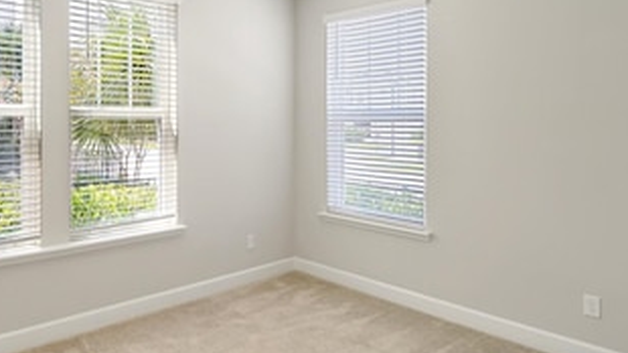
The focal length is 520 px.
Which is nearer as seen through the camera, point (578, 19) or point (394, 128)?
point (578, 19)

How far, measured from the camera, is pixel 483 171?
3685 millimetres

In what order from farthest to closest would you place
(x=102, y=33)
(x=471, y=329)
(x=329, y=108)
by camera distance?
(x=329, y=108) > (x=471, y=329) > (x=102, y=33)

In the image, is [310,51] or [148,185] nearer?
[148,185]

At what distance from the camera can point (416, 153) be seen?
3.99 meters

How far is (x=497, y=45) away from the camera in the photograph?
3.53 m

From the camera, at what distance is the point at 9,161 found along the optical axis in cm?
269

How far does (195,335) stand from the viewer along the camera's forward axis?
3274 millimetres

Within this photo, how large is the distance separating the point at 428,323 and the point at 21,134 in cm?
286

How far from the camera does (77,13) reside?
293cm

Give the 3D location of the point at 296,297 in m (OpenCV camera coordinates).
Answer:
(-0.18, 0.88, 4.10)

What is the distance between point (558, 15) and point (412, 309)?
2120mm

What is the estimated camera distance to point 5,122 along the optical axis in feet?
8.69

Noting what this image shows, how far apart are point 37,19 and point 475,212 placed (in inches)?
119

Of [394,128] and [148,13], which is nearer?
[148,13]

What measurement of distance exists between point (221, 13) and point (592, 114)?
2.46 metres

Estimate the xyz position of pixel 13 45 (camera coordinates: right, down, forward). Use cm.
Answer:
(-173, -75, 263)

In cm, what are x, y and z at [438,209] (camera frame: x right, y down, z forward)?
(79, 20, 389)

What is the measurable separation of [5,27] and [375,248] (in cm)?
305

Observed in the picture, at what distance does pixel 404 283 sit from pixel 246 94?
182 centimetres

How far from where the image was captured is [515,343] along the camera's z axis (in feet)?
11.8

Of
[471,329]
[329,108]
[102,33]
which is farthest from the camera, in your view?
[329,108]

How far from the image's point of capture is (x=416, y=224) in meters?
4.03
